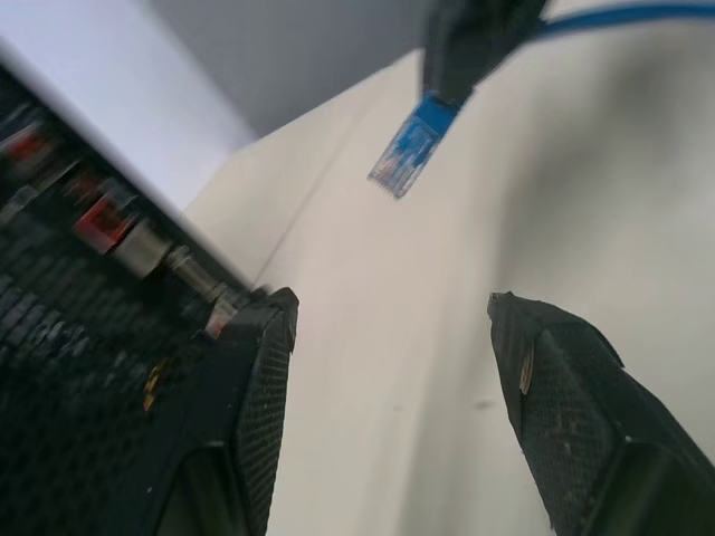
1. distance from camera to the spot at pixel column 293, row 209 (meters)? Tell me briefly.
The spot at pixel column 293, row 209 appears at a camera distance of 0.441 meters.
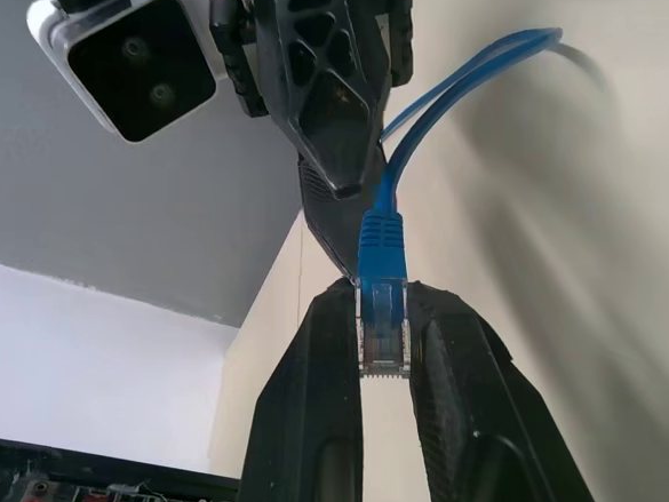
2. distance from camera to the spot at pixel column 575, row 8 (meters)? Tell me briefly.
The spot at pixel column 575, row 8 appears at a camera distance of 0.210 meters.
